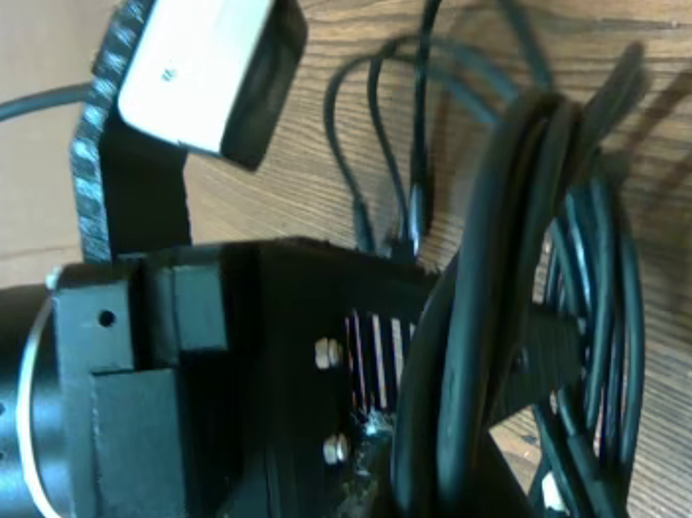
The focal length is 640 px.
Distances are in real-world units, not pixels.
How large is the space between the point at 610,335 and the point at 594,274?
1.5cm

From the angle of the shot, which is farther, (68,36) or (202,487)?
(68,36)

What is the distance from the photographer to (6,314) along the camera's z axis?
157 millimetres

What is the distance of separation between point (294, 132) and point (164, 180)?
0.19 meters

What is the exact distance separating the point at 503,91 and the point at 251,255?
0.12 metres

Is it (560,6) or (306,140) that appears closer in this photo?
(560,6)

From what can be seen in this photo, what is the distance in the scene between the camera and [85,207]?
15.4 centimetres

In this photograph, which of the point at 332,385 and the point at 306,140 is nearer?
the point at 332,385

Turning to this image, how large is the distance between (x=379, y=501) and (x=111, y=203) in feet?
0.35

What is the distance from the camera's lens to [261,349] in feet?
0.46

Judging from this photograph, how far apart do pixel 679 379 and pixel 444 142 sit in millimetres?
121

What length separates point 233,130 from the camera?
15.1 cm

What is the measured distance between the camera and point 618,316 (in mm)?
151

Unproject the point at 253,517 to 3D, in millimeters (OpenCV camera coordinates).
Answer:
(-19, 54, 142)

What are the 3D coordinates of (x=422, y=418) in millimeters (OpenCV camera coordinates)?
(10, 20, 79)

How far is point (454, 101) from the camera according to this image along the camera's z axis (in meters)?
0.23

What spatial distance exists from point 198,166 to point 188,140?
0.38 metres

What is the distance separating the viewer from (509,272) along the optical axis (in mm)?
86

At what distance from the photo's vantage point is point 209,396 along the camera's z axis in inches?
5.14

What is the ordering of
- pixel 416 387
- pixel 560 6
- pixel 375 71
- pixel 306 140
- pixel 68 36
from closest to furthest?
pixel 416 387
pixel 560 6
pixel 375 71
pixel 306 140
pixel 68 36

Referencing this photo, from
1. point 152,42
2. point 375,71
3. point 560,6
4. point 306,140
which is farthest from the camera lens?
point 306,140

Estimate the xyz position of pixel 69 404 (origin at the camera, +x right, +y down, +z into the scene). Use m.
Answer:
(-0.047, 0.025, 0.122)

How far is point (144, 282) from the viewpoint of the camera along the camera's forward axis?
12.5 centimetres
